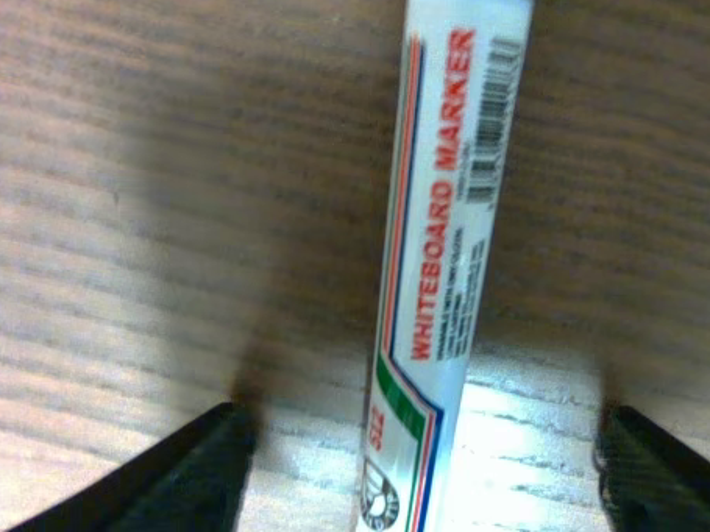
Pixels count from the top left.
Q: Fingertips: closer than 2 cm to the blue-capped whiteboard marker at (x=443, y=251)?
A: No
